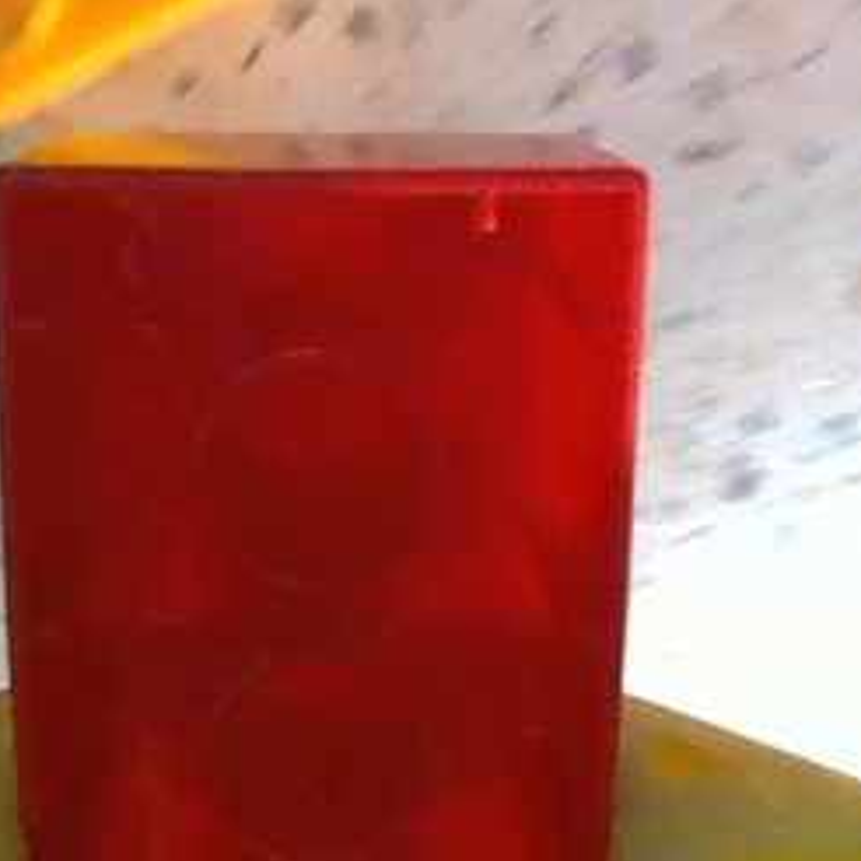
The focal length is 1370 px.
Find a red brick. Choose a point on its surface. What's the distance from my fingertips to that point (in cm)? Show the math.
Where the fingertips would meet: pixel (315, 771), depth ≈ 9.3 cm
Red brick: pixel (316, 484), depth ≈ 6.5 cm
Forward = object depth - fingertip depth = 6.5 - 9.3 = -2.8 cm
Right of the fingertips ≈ 0.0 cm
Down from the fingertips ≈ -2.4 cm
Straight-line distance = √(forward² + right² + down²) = √((-2.8)² + 0.0² + (-2.4)²) = 3.7 cm
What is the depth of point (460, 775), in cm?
6.7
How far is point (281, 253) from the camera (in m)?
0.063
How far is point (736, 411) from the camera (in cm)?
12.3
